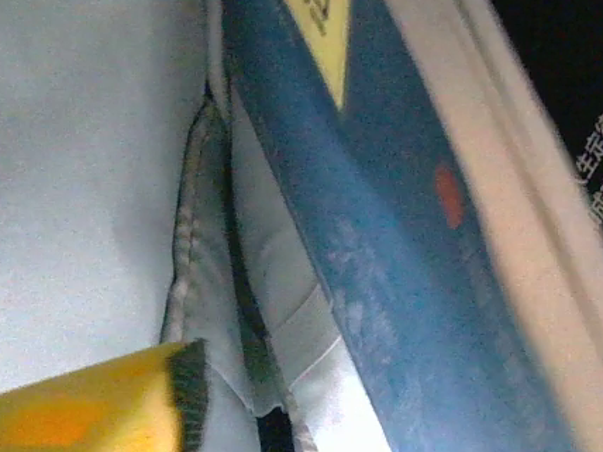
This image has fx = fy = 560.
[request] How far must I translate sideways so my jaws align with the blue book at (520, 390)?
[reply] Maybe 1.9 cm to the right.
